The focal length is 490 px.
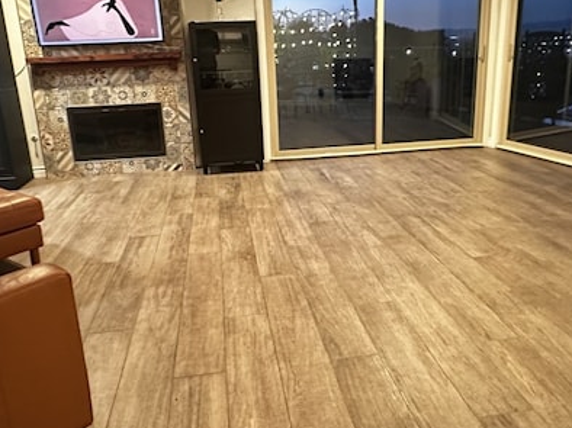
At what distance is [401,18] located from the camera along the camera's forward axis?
5388mm

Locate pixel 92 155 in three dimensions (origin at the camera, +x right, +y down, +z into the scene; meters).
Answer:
(-2.05, -0.62, 5.14)

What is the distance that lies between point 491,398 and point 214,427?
3.26 ft

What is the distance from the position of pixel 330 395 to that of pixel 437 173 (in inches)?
134

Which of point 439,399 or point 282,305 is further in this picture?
point 282,305

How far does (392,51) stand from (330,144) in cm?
128

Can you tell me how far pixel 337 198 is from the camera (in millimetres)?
4091

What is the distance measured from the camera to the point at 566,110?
510 centimetres

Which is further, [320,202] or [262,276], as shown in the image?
[320,202]

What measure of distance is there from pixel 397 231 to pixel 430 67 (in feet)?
10.6

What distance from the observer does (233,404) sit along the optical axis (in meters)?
1.80

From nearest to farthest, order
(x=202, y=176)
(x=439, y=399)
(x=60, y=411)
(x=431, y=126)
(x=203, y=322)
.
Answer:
(x=60, y=411)
(x=439, y=399)
(x=203, y=322)
(x=202, y=176)
(x=431, y=126)

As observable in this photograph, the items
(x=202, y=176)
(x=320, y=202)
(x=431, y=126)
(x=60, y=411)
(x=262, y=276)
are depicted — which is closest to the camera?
(x=60, y=411)

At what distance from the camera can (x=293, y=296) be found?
2.52 m

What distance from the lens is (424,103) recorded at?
19.5 ft

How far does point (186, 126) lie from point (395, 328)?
11.9ft

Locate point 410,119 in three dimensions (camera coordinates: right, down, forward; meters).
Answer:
(1.56, -1.19, 6.02)

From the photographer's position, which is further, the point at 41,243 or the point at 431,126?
the point at 431,126

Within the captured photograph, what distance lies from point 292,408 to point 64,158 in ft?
14.0

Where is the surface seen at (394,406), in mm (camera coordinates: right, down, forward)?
(386, 683, 1750)

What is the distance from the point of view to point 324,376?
192 centimetres

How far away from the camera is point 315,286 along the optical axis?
103 inches

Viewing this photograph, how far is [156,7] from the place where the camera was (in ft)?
15.4
